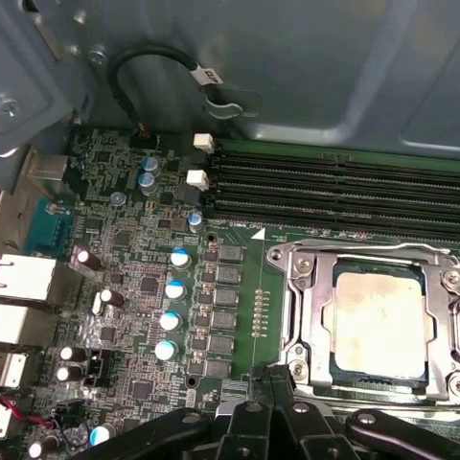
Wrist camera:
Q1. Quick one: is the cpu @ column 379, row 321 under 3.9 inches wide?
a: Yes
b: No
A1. a: Yes

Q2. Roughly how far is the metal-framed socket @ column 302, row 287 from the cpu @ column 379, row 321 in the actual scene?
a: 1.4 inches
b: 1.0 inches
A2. a: 1.4 inches

